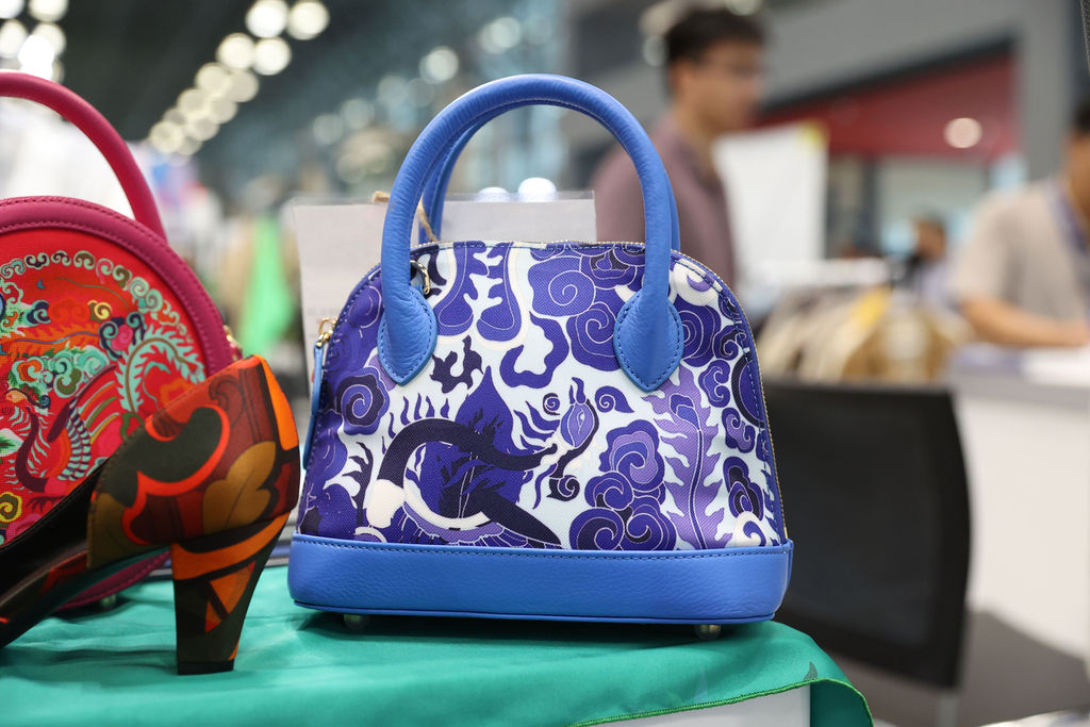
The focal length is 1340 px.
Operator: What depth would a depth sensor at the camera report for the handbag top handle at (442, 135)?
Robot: 25.2 in
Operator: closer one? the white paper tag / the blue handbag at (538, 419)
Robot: the blue handbag
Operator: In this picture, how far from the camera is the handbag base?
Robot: 24.7 in
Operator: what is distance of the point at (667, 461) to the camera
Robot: 25.0 in
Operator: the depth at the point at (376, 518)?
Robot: 25.1 in
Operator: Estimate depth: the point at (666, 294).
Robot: 24.9 in
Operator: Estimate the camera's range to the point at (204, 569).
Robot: 23.1 in
